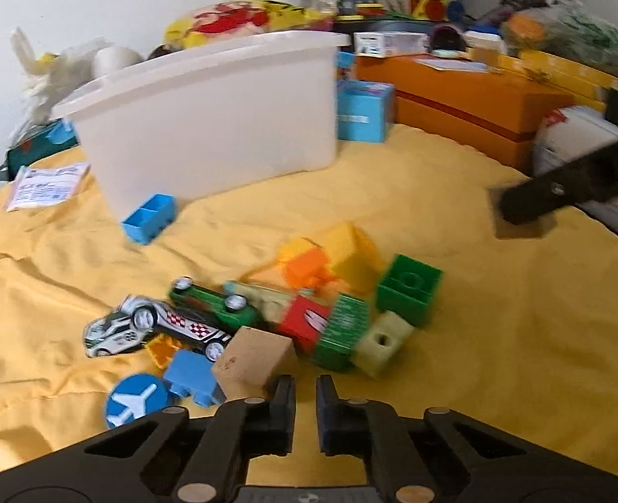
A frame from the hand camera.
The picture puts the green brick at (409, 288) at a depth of one hundred ninety-seven millimetres.
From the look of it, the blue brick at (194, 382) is one hundred sixty millimetres from the camera.
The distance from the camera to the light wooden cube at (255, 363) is one hundred fifty-two millimetres.
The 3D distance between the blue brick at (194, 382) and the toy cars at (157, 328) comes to forty-eight millimetres.
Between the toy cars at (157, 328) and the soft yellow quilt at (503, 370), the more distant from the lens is the toy cars.
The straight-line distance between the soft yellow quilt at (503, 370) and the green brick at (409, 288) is sixty-nine millimetres.
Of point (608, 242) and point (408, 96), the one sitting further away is point (408, 96).
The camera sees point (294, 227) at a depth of two hundred eighty-eight millimetres.
